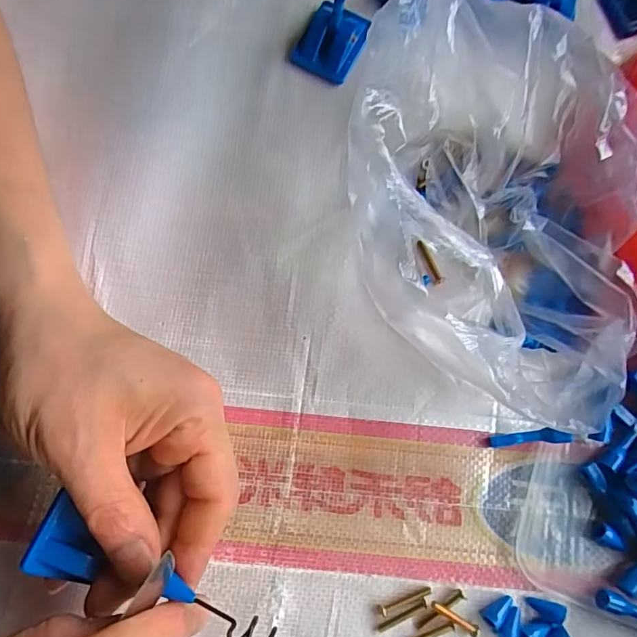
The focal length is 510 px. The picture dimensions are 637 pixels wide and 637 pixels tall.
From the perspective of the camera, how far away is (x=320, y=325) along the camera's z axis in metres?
0.27

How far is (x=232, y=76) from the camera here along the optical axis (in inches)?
12.17

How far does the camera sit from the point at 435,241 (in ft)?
0.77

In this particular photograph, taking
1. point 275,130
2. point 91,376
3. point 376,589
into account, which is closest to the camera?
point 91,376

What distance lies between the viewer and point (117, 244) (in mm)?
271

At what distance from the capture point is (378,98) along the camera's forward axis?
24.6cm

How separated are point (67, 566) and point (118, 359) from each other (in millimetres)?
85

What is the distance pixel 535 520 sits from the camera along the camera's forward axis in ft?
0.83

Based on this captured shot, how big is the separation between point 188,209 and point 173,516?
164 millimetres

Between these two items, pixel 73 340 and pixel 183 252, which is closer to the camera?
pixel 73 340

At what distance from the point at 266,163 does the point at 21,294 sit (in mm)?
153

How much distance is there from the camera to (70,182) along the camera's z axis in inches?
10.85

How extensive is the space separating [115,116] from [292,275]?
0.453 feet

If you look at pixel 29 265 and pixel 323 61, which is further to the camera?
pixel 323 61

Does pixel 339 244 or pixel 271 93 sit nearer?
pixel 339 244

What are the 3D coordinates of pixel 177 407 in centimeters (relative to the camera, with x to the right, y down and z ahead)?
(-5.5, 3.4, 19.4)

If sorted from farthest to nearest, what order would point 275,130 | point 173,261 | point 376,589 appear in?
point 275,130 → point 173,261 → point 376,589

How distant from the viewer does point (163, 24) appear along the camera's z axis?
1.025ft

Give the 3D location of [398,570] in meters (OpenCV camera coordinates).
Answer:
(0.039, 0.122, 0.241)

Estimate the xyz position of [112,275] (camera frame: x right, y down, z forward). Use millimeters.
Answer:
(-108, -22, 267)

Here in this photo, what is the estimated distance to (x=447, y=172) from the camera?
0.26 m

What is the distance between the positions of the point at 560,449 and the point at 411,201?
0.15 metres

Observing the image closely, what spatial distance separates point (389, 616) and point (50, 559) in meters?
0.15
